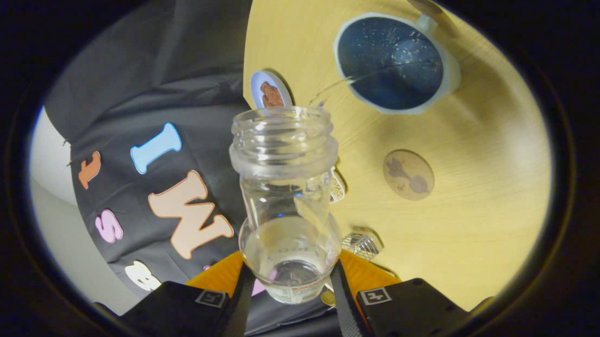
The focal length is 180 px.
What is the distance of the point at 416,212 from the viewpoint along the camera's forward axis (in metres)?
0.240

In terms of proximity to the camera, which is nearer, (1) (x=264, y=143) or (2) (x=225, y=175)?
(1) (x=264, y=143)

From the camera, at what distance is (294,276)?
0.091 meters

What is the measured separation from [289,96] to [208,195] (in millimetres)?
516

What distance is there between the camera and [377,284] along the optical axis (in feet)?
0.244

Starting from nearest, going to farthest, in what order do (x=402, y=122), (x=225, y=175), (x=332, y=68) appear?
(x=402, y=122)
(x=332, y=68)
(x=225, y=175)

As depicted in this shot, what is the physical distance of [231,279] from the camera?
0.268 feet

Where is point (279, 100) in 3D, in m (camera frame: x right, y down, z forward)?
(-0.047, -0.190, 0.402)

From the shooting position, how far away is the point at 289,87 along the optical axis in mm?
388

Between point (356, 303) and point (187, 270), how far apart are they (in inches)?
31.41

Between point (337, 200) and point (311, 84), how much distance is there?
0.305m

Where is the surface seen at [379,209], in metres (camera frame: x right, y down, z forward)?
(0.159, 0.091, 0.321)

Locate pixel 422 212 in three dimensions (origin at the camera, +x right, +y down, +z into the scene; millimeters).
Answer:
(197, 76, 228)

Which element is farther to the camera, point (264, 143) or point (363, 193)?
point (363, 193)

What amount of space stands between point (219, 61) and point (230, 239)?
999 millimetres

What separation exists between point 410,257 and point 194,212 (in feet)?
2.377

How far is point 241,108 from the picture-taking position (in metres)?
0.737

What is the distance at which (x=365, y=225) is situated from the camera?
0.384m

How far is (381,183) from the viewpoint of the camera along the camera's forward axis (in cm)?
29.2

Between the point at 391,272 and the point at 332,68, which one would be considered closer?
the point at 332,68

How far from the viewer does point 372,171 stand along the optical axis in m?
0.298

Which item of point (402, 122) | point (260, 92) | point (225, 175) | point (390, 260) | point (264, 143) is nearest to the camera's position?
point (264, 143)

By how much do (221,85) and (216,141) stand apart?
1.163 ft
